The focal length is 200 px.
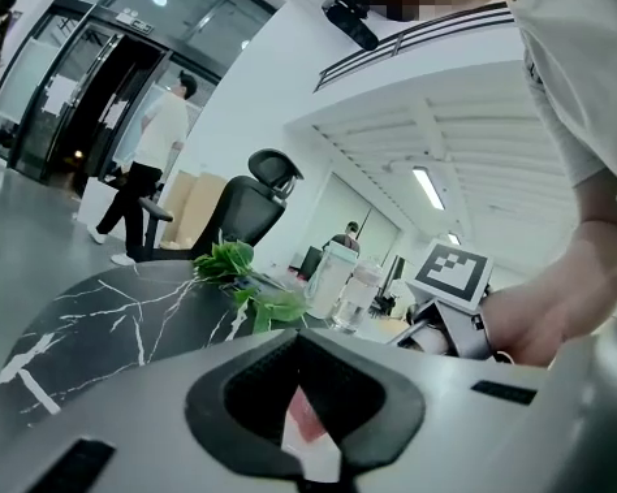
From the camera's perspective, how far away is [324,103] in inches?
81.87

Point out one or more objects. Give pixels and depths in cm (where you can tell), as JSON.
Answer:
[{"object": "person", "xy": [152, 163]}, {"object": "meat", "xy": [303, 416], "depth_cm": 18.0}]

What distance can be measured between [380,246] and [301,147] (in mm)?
3516

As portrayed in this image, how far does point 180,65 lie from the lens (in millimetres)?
1947

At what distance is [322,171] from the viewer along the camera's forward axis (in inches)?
139.08

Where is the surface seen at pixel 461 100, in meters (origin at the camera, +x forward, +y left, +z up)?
(1.342, -1.491, 1.363)

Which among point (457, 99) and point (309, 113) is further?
point (309, 113)

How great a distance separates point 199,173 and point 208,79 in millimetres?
1589

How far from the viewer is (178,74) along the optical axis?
6.569 feet

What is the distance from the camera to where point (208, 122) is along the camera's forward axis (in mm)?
2278

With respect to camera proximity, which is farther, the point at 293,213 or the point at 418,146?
the point at 293,213

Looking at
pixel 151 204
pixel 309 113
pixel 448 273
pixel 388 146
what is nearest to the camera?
pixel 448 273

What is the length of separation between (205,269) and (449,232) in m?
5.499

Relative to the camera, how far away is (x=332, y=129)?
2959 mm

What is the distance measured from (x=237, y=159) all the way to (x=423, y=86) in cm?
249.5

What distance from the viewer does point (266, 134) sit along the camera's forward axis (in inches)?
109.03

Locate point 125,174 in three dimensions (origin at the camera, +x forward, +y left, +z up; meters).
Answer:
(1.682, 2.139, 0.821)

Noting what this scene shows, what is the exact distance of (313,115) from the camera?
231.5 cm
